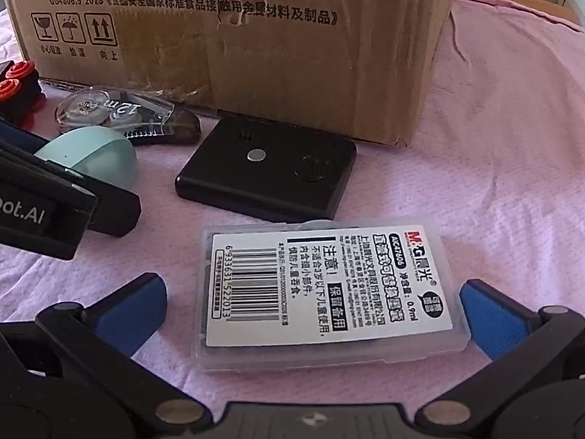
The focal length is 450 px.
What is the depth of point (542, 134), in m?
0.224
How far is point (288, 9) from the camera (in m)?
0.174
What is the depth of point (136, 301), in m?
0.116
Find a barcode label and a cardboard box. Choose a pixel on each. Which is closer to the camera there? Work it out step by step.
Barcode label: at (250, 289), depth ≈ 14.4 cm
Cardboard box: at (314, 50), depth ≈ 18.3 cm
Comparison: 14.4 < 18.3
Answer: barcode label
